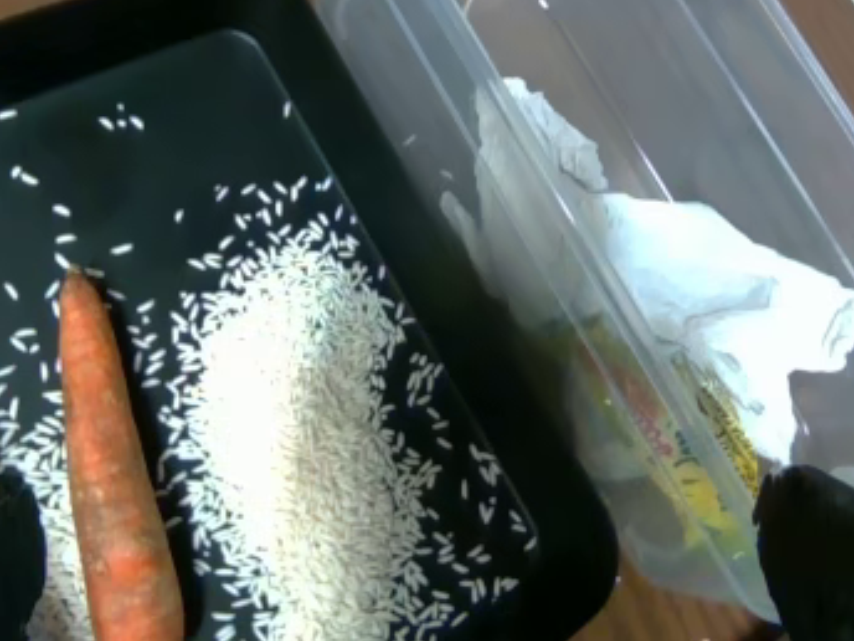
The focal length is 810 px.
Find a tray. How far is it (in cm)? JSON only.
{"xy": [155, 93], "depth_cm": 31.8}
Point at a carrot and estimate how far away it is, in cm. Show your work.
Location: (132, 590)
Opposite edges: (71, 480), (144, 466)
Apparent span = sqrt((144 - 71)^2 + (480 - 466)^2) = 74 px
Real span: about 2.2 cm
Depth = focal length * real span / apparent span = 810 * 2.2 / 74 = 24.1 cm
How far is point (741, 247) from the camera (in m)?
0.345
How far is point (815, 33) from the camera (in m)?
0.454
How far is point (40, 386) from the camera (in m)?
0.273
